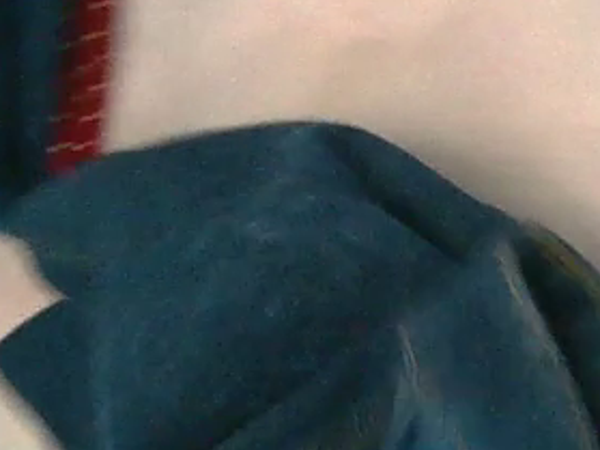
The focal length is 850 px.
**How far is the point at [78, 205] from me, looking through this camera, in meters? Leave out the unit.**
0.354

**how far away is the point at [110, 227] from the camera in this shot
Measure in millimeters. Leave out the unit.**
332

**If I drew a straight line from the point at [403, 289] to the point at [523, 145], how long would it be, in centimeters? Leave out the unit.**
6.6

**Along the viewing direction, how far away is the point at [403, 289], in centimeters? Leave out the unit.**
23.6

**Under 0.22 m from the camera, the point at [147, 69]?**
No

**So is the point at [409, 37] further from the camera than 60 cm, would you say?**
No

